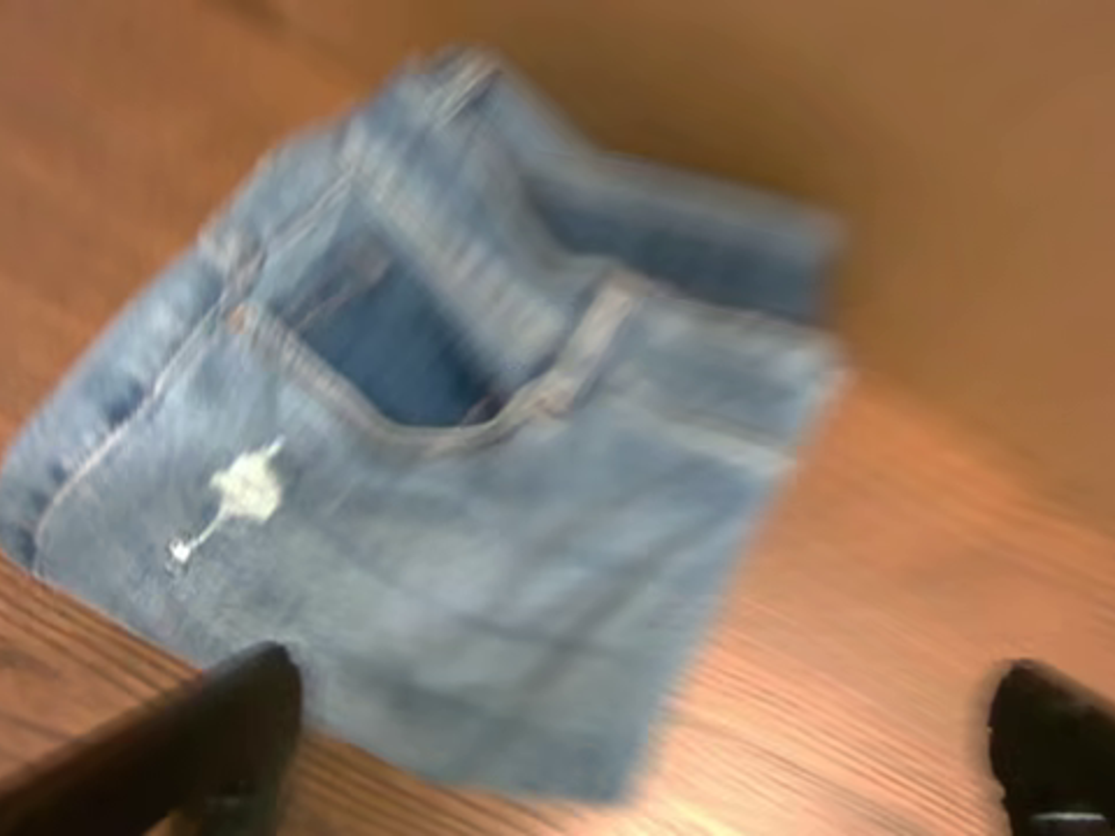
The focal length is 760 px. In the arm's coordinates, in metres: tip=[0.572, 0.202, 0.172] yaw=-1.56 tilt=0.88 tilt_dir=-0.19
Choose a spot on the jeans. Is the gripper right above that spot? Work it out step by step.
Jeans: at (442, 467)
Where the gripper would land: (529, 714)
Error right in the picture ≈ -0.033 m
Error up in the picture ≈ 0.072 m
Picture right, in the arm's axes = (cos(yaw), sin(yaw)) = (cos(-1.56), sin(-1.56)) = (0.011, -1.000)
Picture up, in the arm's axes = (-sin(yaw), cos(yaw)) = (1.000, 0.011)
Move = error right × picture right + error up × picture up = -0.033 × (0.011, -1.000) + 0.072 × (1.000, 0.011) = (0.072, 0.034) m
Goal = tip + move = (0.572, 0.202) + (0.072, 0.034) = (0.644, 0.236) m
Distance to move = √(0.072² + 0.034²) = 0.080 m
Lined up (within 0.02 m)? 0.080 ≥ 0.02, so no
